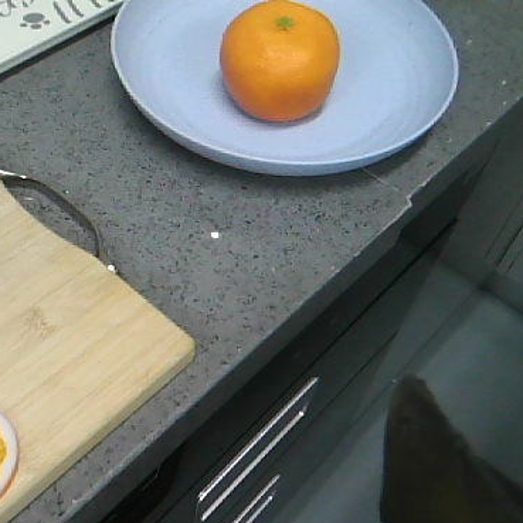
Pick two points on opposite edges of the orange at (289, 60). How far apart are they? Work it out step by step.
True span ~ 7.1 cm
Opposite edges: (220, 60), (338, 60)
Span in the image = 338 - 220 = 118 px
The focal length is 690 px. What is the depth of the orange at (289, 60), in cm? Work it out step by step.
Distance = focal length * true span / span in the image = 690 * 7.1 / 118 = 41.5 cm
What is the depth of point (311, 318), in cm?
40.5
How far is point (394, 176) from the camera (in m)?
0.435
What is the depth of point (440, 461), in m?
0.094
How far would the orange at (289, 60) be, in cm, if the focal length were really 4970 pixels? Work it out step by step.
Distance = focal length * true span / span in the image = 4970 * 7.1 / 118 = 299.0 cm
